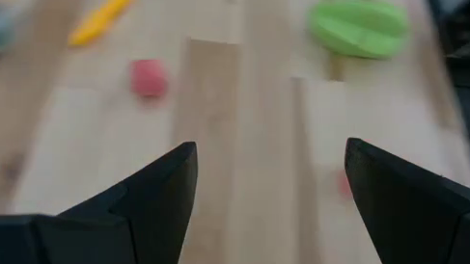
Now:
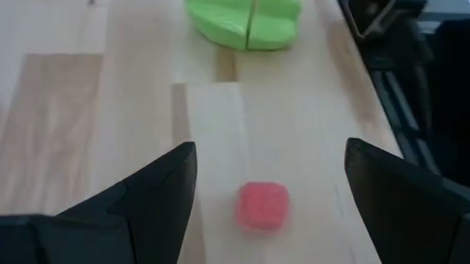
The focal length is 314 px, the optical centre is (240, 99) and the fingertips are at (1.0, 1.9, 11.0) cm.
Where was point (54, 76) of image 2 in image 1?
[207, 59]
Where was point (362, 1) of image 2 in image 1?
[456, 26]
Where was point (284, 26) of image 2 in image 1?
[387, 41]
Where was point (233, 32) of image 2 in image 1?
[347, 43]
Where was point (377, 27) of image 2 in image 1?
[468, 51]
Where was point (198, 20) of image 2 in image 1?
[319, 30]
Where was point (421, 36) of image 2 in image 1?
out of view
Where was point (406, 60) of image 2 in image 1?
out of view
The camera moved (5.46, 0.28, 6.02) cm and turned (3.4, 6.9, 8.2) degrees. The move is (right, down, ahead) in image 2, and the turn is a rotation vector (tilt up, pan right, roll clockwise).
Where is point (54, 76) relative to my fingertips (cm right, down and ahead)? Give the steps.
Match in image 1: (207, 59)
Lens distortion: small
Corrected for the turn = (207, 59) rotated by (-3.4, -6.9, -8.2) degrees = (164, 85)
Disparity in x = 164 − 54 = 110 px
Pixels from centre = 164 − 240 = -76 px
Depth = (focal length × move right − pixels from centre × move ahead) ÷ disparity = (314 × 5.46 − (-76) × 6.02) ÷ 110 = (1714.44 − (-457.52)) ÷ 110 = 2171.96 ÷ 110 = 19.7 cm
Right of the camera = (x − centre x) × depth ÷ focal length = (54 − 240) × 19.7 ÷ 314 = -11.7 cm
Down from the camera = (y − centre y) × depth ÷ focal length = (76 − 99) × 19.7 ÷ 314 = -1.4 cm
From the fingertips = (right, down, depth) − fingertips = (-11.7, -1.4, 19.7) − (1.0, 1.9, 11.0) = (-12.7, -3.3, 8.7) cm
Between the fingers? no
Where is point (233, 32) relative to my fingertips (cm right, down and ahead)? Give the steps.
Match in image 1: (347, 43)
Lens distortion: small
Corrected for the turn = (347, 43) rotated by (-3.4, -6.9, -8.2) degrees = (298, 52)
Disparity in x = 298 − 233 = 65 px
Pixels from centre = 298 − 240 = 58 px
Depth = (focal length × move right − pixels from centre × move ahead) ÷ disparity = (314 × 5.46 − 58 × 6.02) ÷ 65 = (1714.44 − 349.16) ÷ 65 = 1365.28 ÷ 65 = 21.0 cm
Right of the camera = (x − centre x) × depth ÷ focal length = (233 − 240) × 21.0 ÷ 314 = -0.5 cm
Down from the camera = (y − centre y) × depth ÷ focal length = (32 − 99) × 21.0 ÷ 314 = -4.5 cm
From the fingertips = (right, down, depth) − fingertips = (-0.5, -4.5, 21.0) − (1.0, 1.9, 11.0) = (-1.5, -6.4, 10.0) cm
Between the fingers? no
